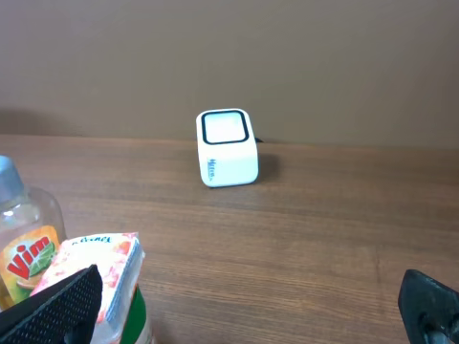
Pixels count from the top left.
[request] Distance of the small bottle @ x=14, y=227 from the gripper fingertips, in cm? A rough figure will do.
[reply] 21 cm
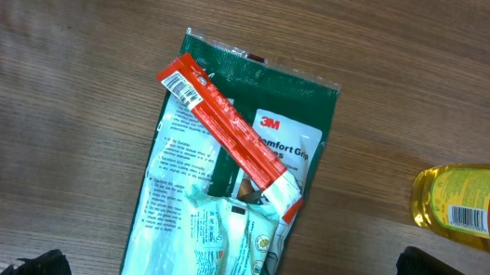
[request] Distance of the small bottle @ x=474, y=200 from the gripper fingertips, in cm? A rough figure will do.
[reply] 21 cm
